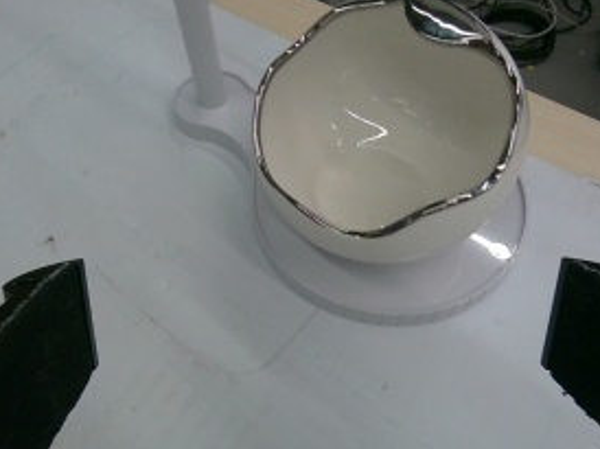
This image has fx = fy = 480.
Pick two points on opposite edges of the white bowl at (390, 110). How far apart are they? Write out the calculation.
Real size ≈ 12.5 cm
Opposite edges: (255, 130), (526, 130)
Apparent size = 526 − 255 = 271 px
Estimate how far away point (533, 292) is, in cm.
27.2
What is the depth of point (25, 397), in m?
0.070
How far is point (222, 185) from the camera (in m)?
0.323
